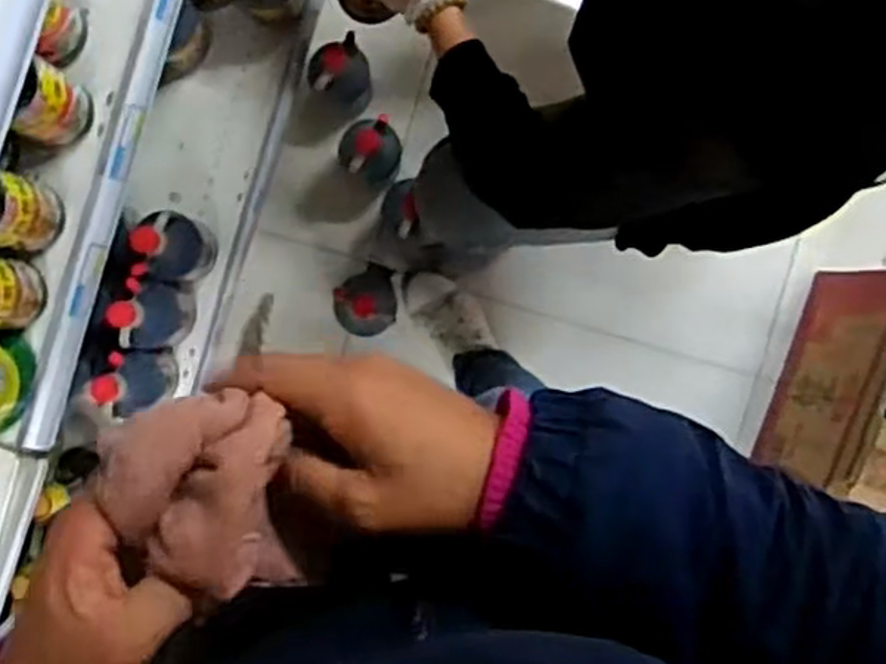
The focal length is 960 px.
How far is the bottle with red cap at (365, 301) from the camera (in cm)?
132.6
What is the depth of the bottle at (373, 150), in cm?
131.5
